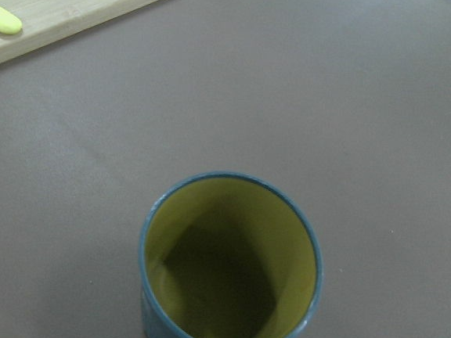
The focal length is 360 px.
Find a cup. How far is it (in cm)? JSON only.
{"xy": [230, 261], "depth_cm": 25.0}
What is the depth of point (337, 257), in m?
0.274
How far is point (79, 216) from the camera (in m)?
0.260
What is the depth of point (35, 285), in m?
0.230
